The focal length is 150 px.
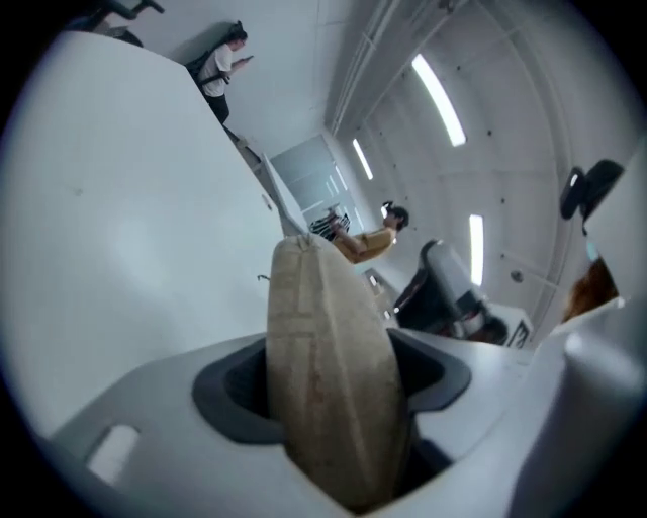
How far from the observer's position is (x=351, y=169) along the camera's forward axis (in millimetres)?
4509

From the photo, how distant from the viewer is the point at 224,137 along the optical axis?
0.321 m

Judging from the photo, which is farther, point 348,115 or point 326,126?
point 326,126

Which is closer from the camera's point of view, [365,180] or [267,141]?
[267,141]

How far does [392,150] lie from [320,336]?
4.759 m

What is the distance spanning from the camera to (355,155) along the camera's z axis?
4385mm

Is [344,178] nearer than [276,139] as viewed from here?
No

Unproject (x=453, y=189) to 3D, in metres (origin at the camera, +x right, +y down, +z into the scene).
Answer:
(2.426, -1.317, 2.384)

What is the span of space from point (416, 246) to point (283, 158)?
17.192ft

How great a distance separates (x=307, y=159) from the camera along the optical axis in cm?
426.6

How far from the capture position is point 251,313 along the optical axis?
0.600 ft

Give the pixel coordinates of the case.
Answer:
[334,384]

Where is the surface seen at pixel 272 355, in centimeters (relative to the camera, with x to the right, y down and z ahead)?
(-3.1, 5.3, 6.9)

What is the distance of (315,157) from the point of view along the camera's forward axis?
427.5 centimetres

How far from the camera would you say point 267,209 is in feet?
1.468

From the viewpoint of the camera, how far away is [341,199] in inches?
184.60

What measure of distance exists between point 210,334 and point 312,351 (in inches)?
4.75

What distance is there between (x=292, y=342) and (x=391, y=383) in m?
0.059
